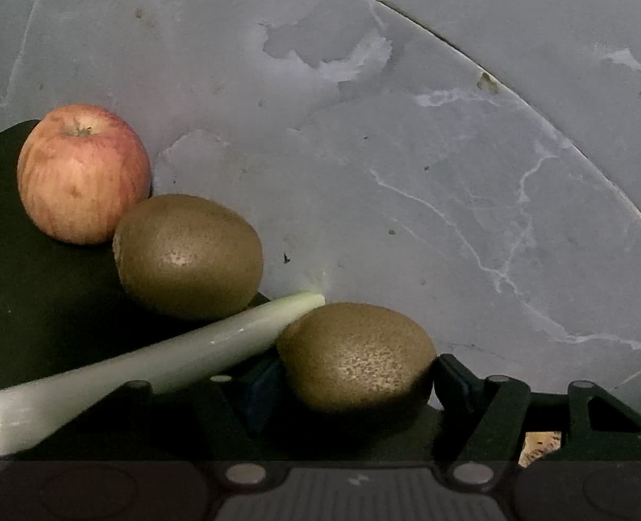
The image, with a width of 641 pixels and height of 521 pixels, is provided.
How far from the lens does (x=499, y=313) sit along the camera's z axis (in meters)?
0.164

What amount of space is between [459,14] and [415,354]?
0.120 metres

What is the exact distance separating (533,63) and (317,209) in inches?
4.18

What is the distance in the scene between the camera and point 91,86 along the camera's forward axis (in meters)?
0.177

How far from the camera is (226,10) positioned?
130mm

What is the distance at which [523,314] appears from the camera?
15.9 cm

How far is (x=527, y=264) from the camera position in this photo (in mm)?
145

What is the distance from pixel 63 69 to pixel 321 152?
0.176m

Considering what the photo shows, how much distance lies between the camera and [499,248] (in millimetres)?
147

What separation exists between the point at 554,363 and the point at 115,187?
218mm

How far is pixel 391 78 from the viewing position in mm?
126

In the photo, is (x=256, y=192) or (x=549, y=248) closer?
(x=549, y=248)

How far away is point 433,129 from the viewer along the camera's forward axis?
0.131 metres

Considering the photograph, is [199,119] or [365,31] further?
[199,119]

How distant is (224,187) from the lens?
7.14 inches

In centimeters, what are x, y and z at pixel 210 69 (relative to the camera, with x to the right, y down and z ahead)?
(-4.9, -8.1, 14.8)

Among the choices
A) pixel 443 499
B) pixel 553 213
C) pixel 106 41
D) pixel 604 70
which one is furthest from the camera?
pixel 106 41

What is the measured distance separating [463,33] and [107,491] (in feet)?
0.497

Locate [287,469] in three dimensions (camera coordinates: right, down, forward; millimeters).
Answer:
(-7, 37, 62)

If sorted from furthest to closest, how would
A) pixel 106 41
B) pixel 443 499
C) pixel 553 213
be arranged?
pixel 106 41
pixel 553 213
pixel 443 499

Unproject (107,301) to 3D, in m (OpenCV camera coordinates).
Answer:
(-0.090, 0.017, 0.146)

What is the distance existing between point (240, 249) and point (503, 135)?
104 millimetres

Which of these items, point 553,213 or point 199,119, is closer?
point 553,213
